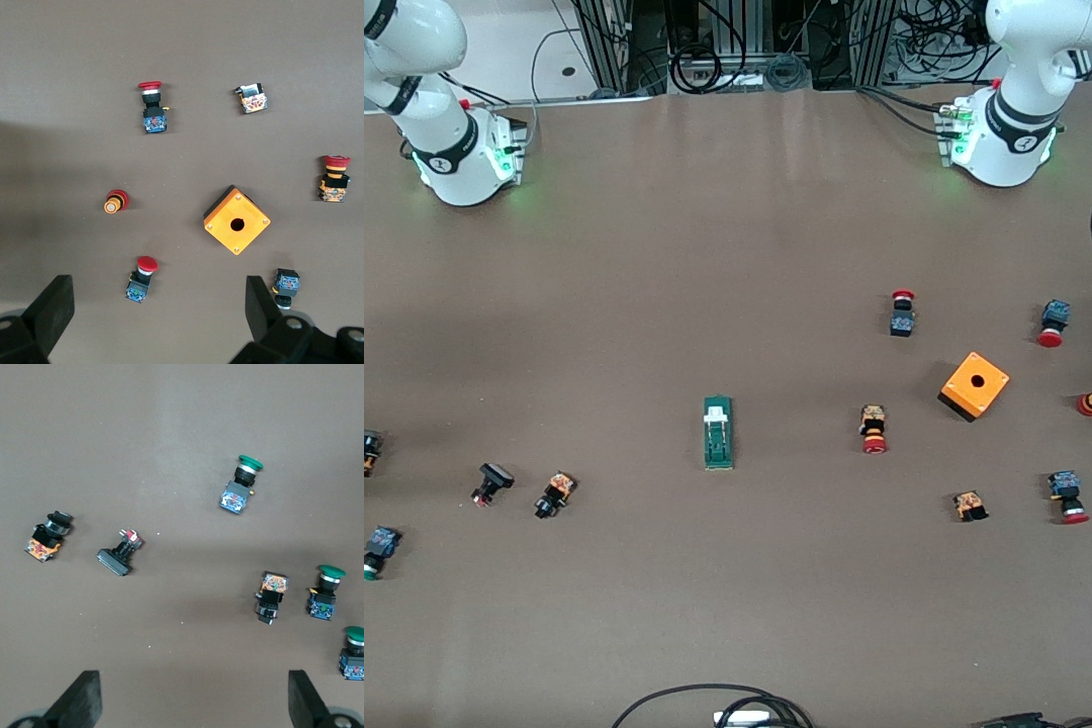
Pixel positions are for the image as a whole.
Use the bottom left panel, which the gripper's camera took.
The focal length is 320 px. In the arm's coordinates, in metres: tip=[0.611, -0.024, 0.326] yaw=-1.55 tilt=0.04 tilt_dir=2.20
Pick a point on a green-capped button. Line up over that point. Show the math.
Green-capped button: pixel (356, 654)
Where the gripper would land: (213, 573)
Offset right in the image ≈ 0.219 m
Offset up in the image ≈ -0.125 m
Image right, in the arm's axes = (cos(yaw), sin(yaw)) = (cos(-1.55), sin(-1.55)) = (0.021, -1.000)
Image up, in the arm's axes = (-sin(yaw), cos(yaw)) = (1.000, 0.021)
Move = offset right · image right + offset up · image up = 0.219 · (0.021, -1.000) + (-0.125) · (1.000, 0.021) = (-0.120, -0.222) m
Target = tip + move = (0.611, -0.024) + (-0.120, -0.222) = (0.491, -0.246) m
Length of the move = √((-0.120)² + (-0.222)²) = 0.252 m
Lined up before the move (within 0.02 m)? 0.252 ≥ 0.02, so no
